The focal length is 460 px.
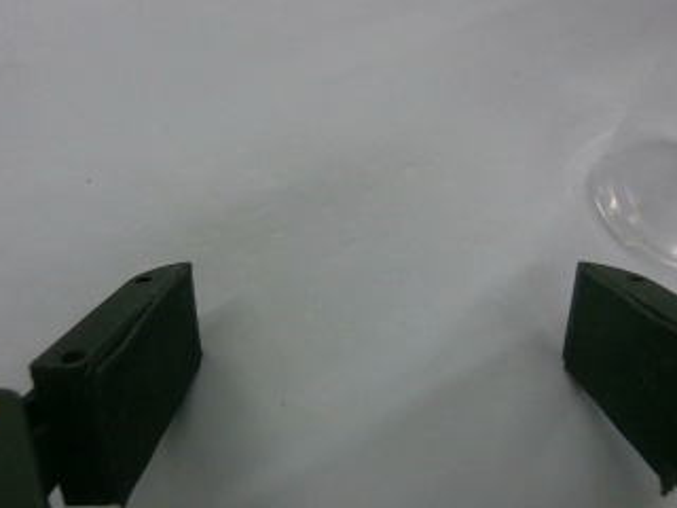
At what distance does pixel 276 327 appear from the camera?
0.344 ft

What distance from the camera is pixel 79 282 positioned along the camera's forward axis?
110 millimetres

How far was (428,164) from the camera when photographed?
12.8 cm

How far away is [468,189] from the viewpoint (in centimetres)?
12.4

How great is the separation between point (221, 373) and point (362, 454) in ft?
0.112

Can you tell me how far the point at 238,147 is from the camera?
0.131 metres

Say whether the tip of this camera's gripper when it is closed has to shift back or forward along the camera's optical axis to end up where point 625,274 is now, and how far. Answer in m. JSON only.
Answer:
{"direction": "back", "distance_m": 0.034}

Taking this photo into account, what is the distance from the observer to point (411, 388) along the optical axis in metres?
0.098

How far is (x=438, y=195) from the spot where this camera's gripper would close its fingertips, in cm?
2.9

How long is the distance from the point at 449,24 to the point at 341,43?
3.9 centimetres

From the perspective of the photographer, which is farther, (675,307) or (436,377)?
(436,377)

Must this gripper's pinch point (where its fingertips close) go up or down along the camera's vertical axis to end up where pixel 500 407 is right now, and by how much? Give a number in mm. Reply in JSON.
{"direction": "down", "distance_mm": 25}

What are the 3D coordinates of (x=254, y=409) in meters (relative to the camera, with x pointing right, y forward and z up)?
(-0.017, 0.096, -0.032)

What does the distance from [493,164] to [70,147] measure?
120 mm

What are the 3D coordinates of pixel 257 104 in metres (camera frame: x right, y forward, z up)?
(-0.025, 0.139, 0.045)

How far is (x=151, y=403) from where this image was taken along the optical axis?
71mm

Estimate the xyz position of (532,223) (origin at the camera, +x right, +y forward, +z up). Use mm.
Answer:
(51, 119, 8)

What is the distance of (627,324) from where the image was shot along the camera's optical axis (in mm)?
72

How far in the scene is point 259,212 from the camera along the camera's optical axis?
12.0cm

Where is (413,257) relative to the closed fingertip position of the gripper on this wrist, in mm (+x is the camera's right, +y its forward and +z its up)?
(7, 1, 7)

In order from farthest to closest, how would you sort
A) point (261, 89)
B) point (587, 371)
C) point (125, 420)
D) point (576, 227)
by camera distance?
point (261, 89), point (576, 227), point (587, 371), point (125, 420)

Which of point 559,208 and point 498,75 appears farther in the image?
point 498,75

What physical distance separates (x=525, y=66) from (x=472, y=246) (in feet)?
0.242

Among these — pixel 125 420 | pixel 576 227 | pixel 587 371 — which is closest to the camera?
pixel 125 420

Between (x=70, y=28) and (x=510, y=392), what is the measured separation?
176 millimetres

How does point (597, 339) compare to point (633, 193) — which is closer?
point (597, 339)
